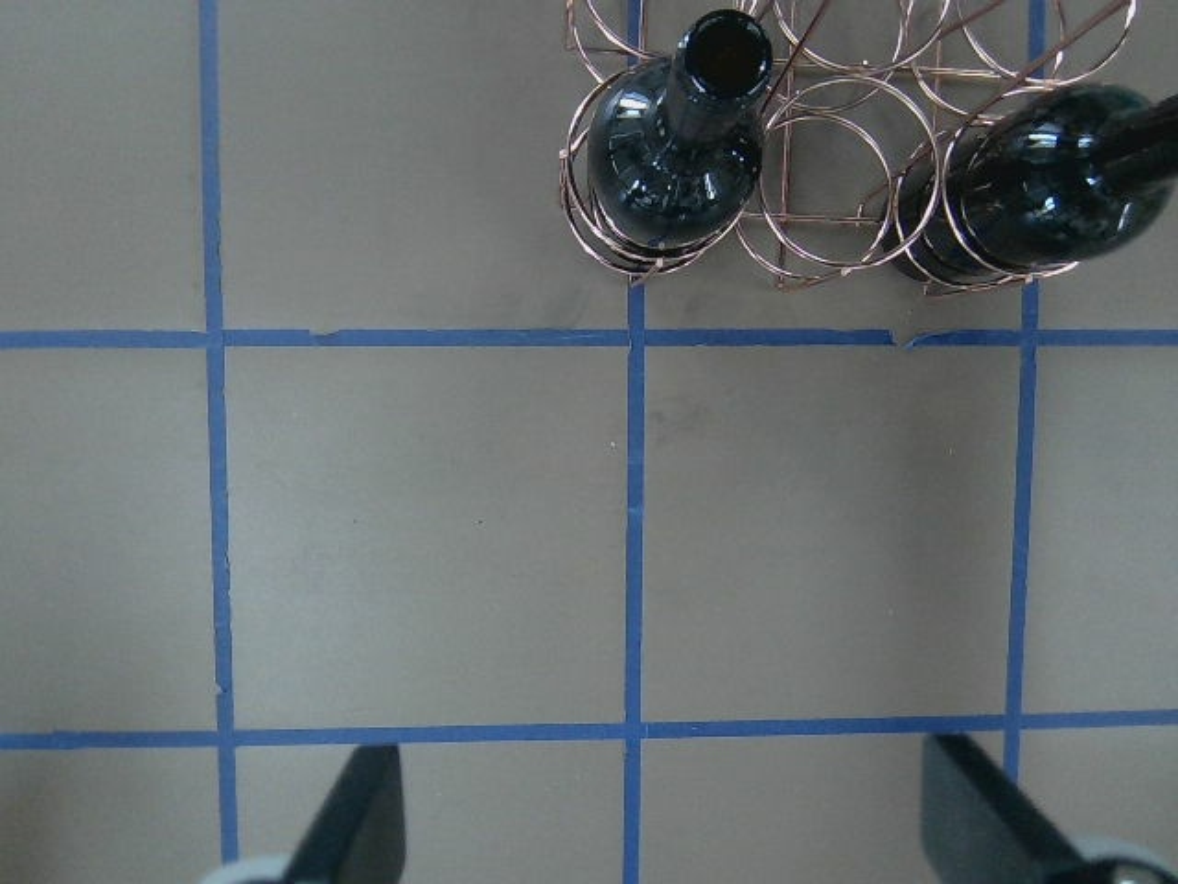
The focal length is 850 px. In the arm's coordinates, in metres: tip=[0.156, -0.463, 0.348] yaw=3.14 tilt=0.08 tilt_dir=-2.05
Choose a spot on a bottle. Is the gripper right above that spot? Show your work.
Bottle: at (676, 133)
Spot straight below the gripper: (595, 525)
Gap right in the picture: about 0.024 m
Gap up in the picture: about 0.160 m
Picture right, in the arm's axes = (cos(yaw), sin(yaw)) = (cos(3.14), sin(3.14)) = (-1.000, 0.002)
Picture up, in the arm's axes = (-sin(yaw), cos(yaw)) = (-0.002, -1.000)
Move = gap right * picture right + gap up * picture up = 0.024 * (-1.000, 0.002) + 0.160 * (-0.002, -1.000) = (-0.024, -0.160) m
Goal = tip + move = (0.156, -0.463) + (-0.024, -0.160) = (0.132, -0.623) m
Distance to move = sqrt((-0.024)^2 + (-0.160)^2) = 0.162 m
Lined up (within 0.02 m)? 0.162 >= 0.02, so no
